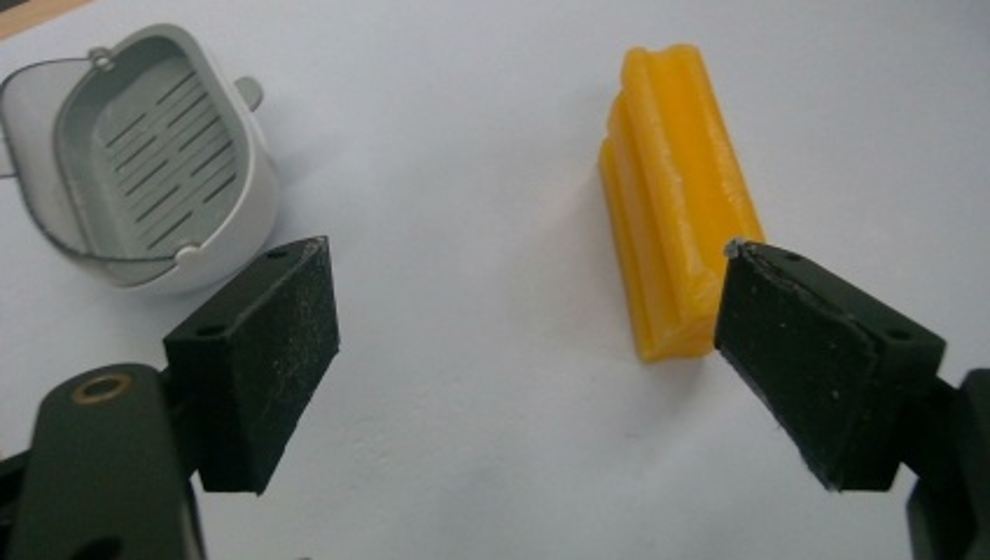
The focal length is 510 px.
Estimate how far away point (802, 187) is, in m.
0.244
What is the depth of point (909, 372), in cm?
6.8
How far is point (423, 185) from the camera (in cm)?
25.3
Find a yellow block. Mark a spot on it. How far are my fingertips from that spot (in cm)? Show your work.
Where the fingertips would meet: pixel (517, 258), depth ≈ 10.8 cm
Yellow block: pixel (682, 211), depth ≈ 16.3 cm
Ahead = object depth - fingertip depth = 16.3 - 10.8 = 5.5 cm
Right of the fingertips ≈ 5.6 cm
Down from the fingertips ≈ -1.8 cm
Total distance = √(ahead² + right² + down²) = √(5.5² + 5.6² + (-1.8)²) = 8.1 cm
